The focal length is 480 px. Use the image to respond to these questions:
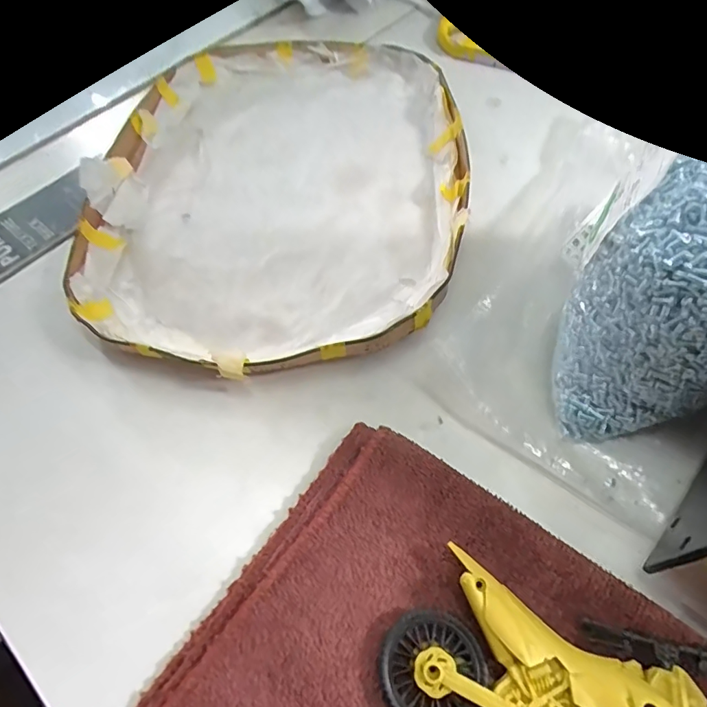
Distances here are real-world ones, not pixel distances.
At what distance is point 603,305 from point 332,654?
173 millimetres

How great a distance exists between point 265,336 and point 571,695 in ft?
0.661

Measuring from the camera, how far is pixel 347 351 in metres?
0.236

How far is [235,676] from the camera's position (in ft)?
0.590

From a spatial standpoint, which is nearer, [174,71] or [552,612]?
[552,612]

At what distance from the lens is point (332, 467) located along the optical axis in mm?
218

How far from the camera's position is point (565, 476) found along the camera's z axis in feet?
0.691

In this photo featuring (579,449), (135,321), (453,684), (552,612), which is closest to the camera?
(453,684)

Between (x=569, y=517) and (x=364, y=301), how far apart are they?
147 millimetres

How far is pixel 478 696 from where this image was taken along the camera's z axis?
6.36 inches

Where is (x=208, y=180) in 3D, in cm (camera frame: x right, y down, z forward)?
(-10.2, -12.1, 33.3)

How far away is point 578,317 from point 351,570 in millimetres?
145

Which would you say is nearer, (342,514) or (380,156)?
(342,514)

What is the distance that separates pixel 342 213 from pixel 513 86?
7.56 inches

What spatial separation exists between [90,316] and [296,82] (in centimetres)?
25.8

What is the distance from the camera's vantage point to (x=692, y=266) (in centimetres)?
15.4

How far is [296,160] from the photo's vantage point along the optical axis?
34.7 cm

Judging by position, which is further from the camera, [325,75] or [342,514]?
[325,75]

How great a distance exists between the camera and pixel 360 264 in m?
0.282

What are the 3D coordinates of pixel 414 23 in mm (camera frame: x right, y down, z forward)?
(55, -301, 434)

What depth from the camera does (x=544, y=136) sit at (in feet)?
1.126

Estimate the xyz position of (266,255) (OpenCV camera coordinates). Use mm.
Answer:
(-54, -61, 295)

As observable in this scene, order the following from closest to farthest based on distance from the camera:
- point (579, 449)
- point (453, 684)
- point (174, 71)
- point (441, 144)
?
point (453, 684), point (579, 449), point (441, 144), point (174, 71)
